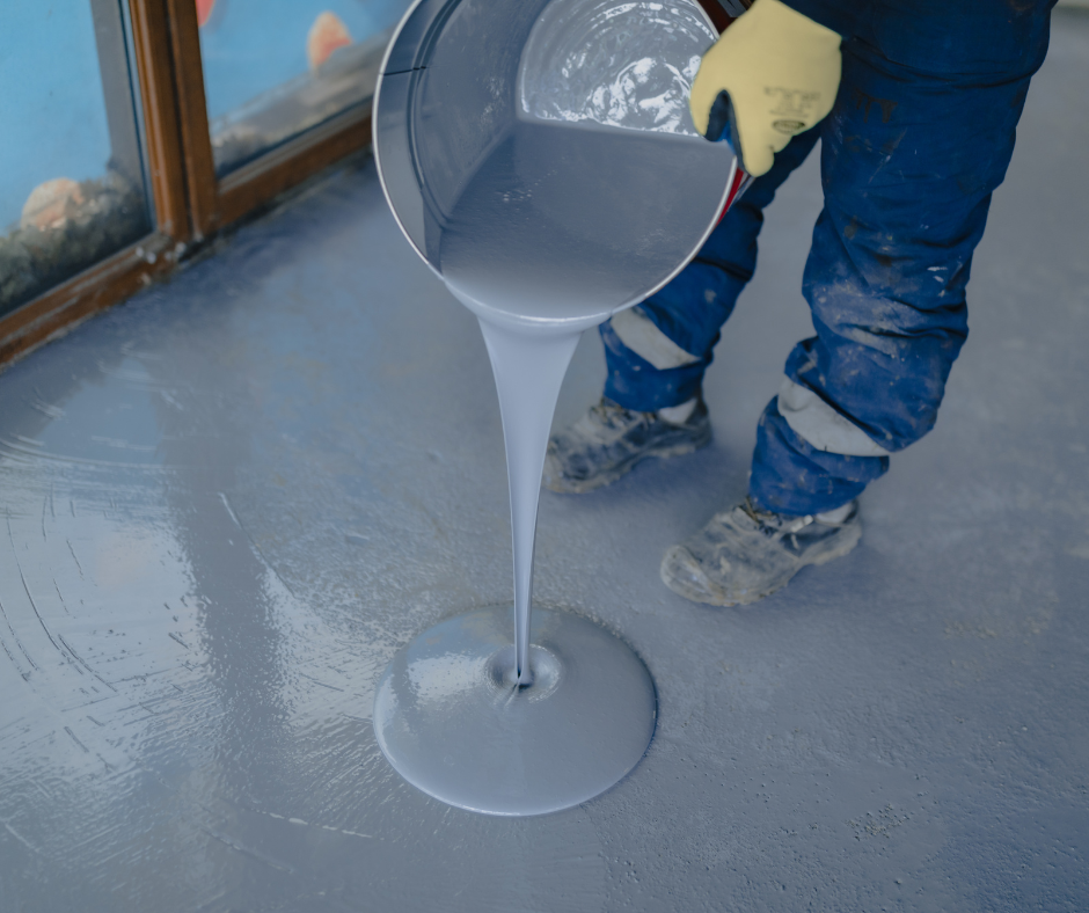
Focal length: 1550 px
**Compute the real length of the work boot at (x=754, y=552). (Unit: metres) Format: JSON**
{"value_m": 0.28}

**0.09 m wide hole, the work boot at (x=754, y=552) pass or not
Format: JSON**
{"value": false}

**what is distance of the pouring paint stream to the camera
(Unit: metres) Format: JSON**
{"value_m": 1.75}

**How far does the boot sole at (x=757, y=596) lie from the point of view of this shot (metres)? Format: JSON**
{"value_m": 2.04}

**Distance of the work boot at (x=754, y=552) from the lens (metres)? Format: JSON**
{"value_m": 2.05}

